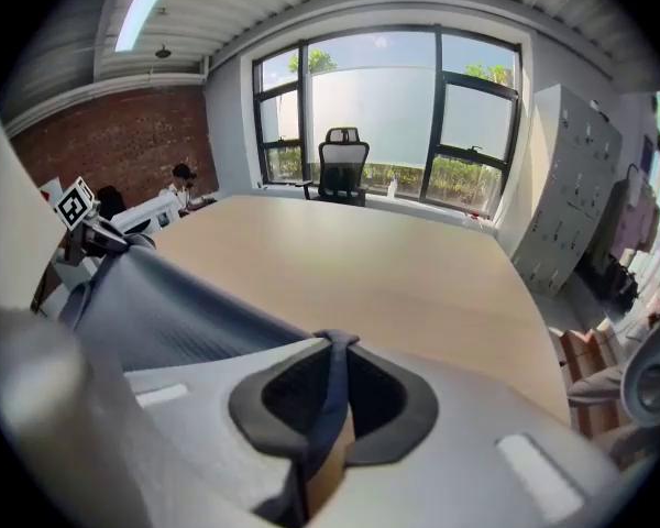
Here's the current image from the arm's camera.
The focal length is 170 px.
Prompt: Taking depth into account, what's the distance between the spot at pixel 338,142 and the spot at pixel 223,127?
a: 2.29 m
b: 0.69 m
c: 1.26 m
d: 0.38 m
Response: a: 2.29 m

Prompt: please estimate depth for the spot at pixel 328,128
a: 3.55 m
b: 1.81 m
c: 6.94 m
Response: b: 1.81 m

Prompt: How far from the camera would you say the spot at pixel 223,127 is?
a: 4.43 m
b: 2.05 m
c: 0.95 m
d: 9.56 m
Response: b: 2.05 m

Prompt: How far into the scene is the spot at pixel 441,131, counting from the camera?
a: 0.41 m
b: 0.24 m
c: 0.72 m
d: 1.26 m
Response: d: 1.26 m

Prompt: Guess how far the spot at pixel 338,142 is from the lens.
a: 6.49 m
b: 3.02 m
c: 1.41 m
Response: c: 1.41 m

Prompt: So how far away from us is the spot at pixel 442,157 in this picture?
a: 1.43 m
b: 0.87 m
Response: a: 1.43 m

